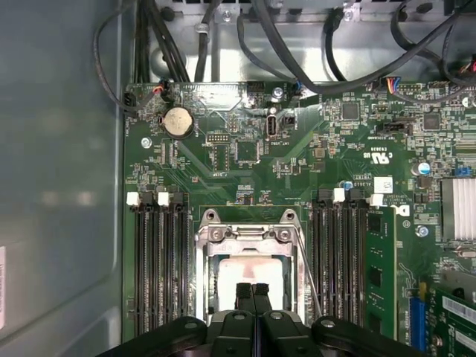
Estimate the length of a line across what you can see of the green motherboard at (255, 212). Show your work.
Real size ≈ 22.3 cm
Edge pixels: (124, 210), (441, 215)
Apparent size = √((441 - 124)² + (215 - 210)²) = 317 px
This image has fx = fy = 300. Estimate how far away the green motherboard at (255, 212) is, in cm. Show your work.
Distance = focal length · real size / apparent size = 300 · 22.3 / 317 = 21.1 cm
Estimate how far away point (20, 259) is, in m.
0.115
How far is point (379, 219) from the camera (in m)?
0.184
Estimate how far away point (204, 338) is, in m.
0.103
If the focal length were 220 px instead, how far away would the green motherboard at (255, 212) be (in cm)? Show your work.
Distance = focal length · real size / apparent size = 220 · 22.3 / 317 = 15.5 cm
